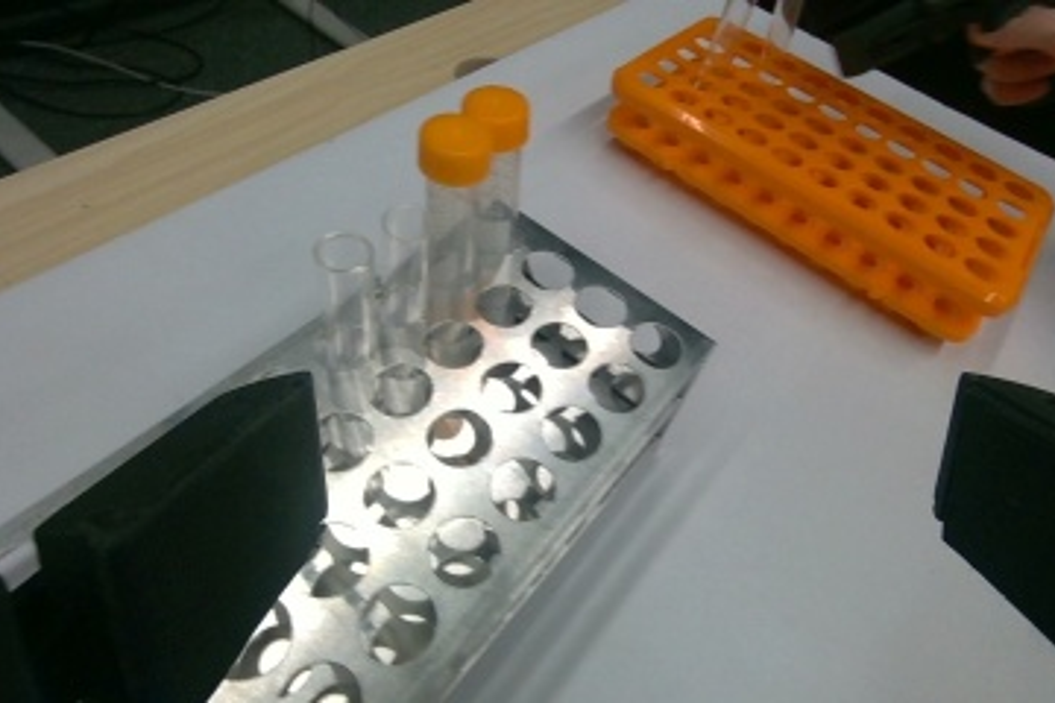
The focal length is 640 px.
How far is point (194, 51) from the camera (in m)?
1.450
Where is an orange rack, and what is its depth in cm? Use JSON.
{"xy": [898, 209], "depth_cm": 33.1}
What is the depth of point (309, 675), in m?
0.142
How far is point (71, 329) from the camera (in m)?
0.262
